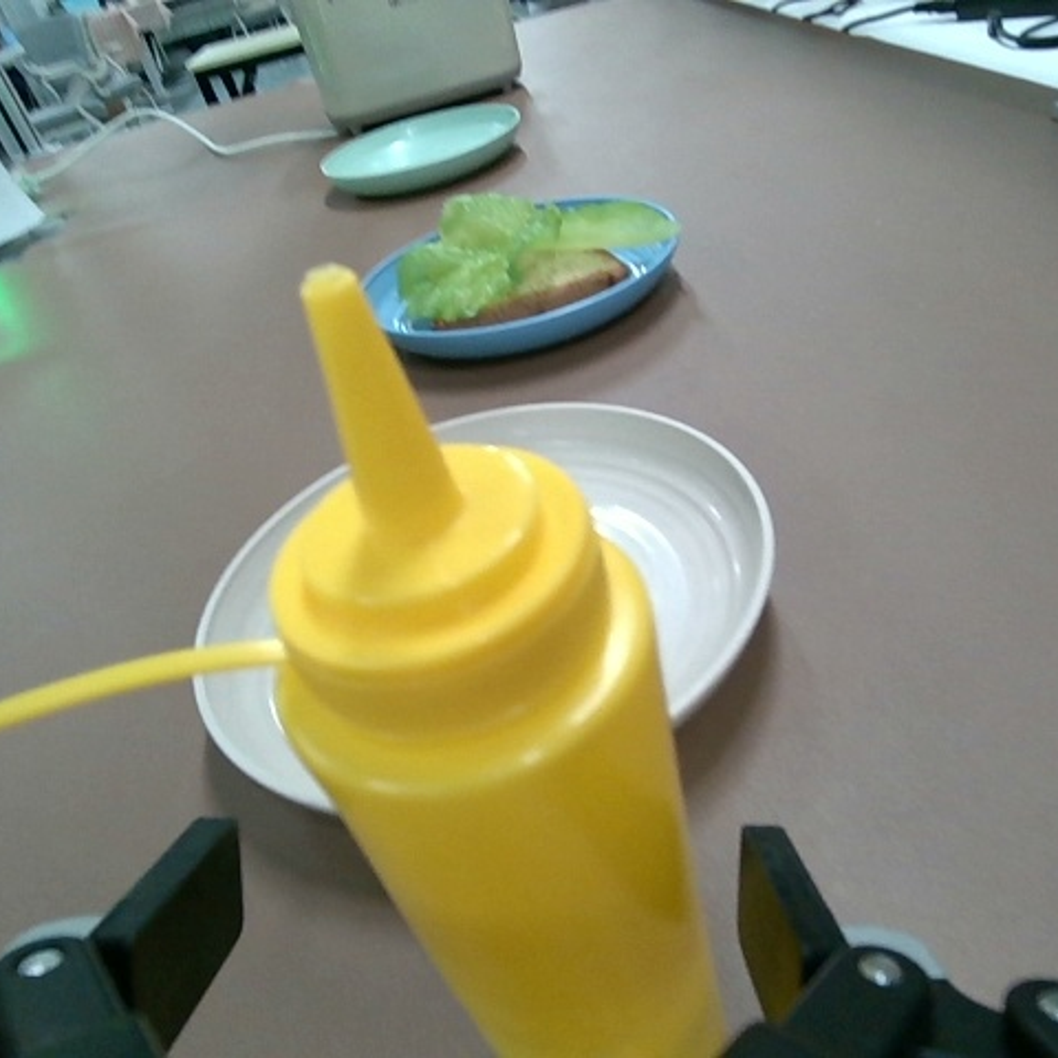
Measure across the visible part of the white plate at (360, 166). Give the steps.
Actual size ~ 18.8 cm
Edges: (328, 178), (519, 125)
Size in the image = sqrt((519 - 328)**2 + (178 - 125)**2) = 198 px
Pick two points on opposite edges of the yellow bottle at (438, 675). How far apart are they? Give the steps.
Actual size ~ 4.3 cm
Edges: (281, 703), (654, 637)
Size in the image = sqrt((654 - 281)**2 + (703 - 637)**2) = 379 px
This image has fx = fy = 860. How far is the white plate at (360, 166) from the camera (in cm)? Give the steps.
Depth = focal length * actual size / size in the image = 860 * 18.8 / 198 = 81.7 cm
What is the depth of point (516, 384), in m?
0.448
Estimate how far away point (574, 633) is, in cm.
8.7
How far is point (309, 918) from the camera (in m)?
0.232
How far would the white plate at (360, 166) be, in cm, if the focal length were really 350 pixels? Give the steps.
Depth = focal length * actual size / size in the image = 350 * 18.8 / 198 = 33.2 cm
